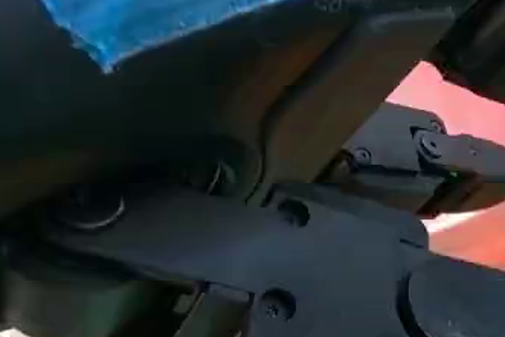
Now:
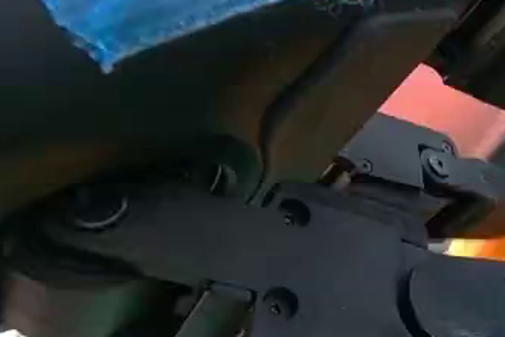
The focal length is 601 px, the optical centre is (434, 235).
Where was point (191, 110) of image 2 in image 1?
on the gripper
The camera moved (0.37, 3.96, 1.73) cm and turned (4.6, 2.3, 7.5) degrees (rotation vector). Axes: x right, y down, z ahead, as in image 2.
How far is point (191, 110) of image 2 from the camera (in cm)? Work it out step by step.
Match in image 1: it moves with the camera, so can't triangulate
Depth ≈ 6.0 cm
